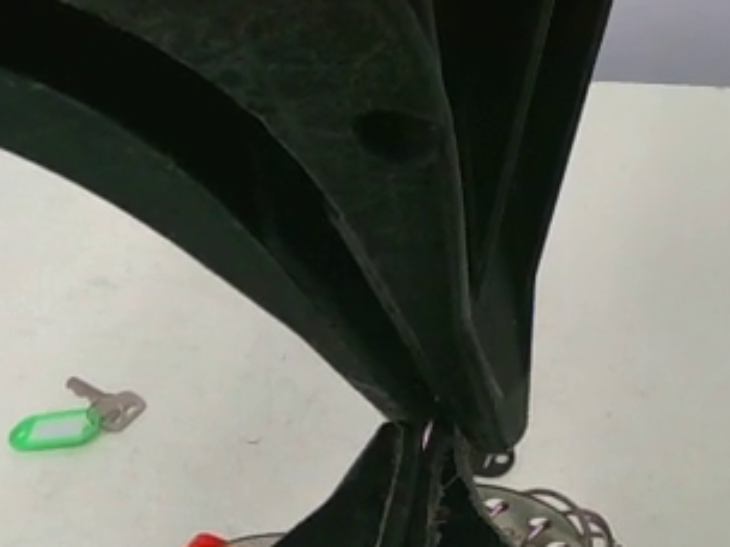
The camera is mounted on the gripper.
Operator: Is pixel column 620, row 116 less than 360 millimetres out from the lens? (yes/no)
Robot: no
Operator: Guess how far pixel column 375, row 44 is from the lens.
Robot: 79 millimetres
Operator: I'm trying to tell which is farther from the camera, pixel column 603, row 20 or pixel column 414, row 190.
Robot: pixel column 603, row 20
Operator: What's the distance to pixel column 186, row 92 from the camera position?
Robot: 103 millimetres
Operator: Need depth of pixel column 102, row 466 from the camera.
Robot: 471 millimetres
